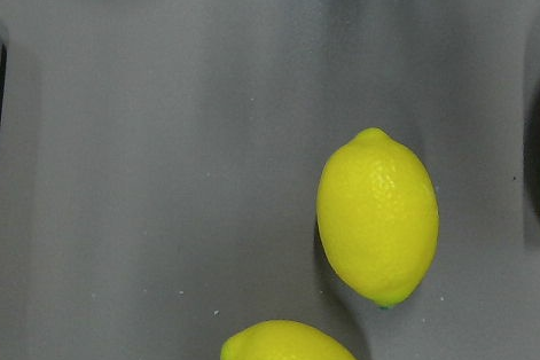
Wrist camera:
The physical width of the lemon at (375, 202) comes out to 7.0 centimeters.
